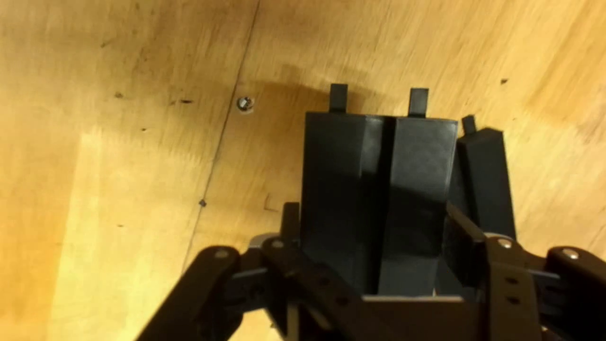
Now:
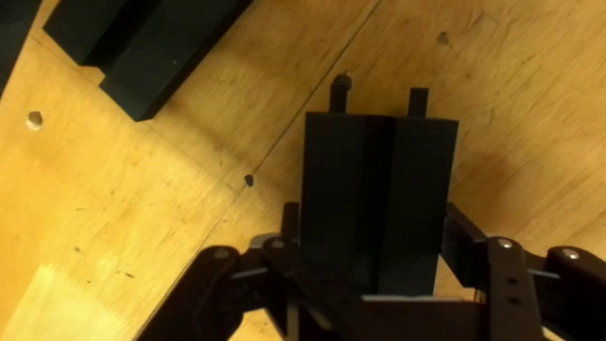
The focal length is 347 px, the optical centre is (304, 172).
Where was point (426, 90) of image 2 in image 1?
moved
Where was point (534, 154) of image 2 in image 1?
out of view
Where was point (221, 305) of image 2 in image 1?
on the gripper
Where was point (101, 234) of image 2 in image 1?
[140, 65]
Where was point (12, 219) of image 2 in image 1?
[27, 89]
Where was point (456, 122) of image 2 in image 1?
moved
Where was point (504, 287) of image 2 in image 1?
on the gripper
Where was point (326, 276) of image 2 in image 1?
on the gripper
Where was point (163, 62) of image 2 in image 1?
out of view
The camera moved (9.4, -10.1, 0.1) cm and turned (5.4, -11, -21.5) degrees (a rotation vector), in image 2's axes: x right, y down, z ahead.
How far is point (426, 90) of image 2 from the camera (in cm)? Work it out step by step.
In image 1: it moved, so can't triangulate
Estimated depth: about 14.9 cm
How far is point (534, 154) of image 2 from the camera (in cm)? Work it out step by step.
In image 1: out of view, so can't triangulate
Estimated depth: about 16.2 cm
